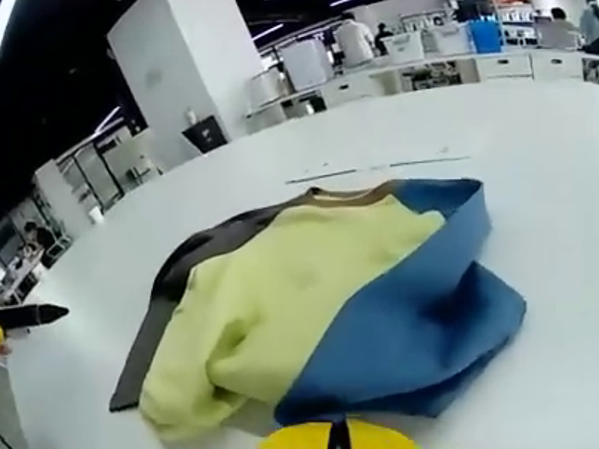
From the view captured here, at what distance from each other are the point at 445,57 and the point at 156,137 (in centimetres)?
289.7

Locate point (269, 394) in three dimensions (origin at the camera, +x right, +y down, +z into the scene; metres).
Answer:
(-0.018, 0.089, 0.148)

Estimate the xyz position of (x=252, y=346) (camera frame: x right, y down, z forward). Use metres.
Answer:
(-0.029, 0.071, 0.174)

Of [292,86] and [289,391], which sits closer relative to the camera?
[289,391]

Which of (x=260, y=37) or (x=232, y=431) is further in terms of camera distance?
(x=260, y=37)

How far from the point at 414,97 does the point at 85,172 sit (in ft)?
19.557

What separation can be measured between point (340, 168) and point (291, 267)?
24.7 cm

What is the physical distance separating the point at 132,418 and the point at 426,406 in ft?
0.803

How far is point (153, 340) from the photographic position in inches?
11.77

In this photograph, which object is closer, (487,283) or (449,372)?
(449,372)

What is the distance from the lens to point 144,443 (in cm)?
18.3

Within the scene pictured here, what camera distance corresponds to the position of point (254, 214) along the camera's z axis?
442 mm

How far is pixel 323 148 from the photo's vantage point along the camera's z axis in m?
0.627

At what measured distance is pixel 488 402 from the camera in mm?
121

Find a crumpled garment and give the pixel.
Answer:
(289, 295)

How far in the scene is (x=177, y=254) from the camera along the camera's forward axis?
1.219ft

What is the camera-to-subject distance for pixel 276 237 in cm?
35.7

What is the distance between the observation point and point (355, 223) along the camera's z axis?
313 mm
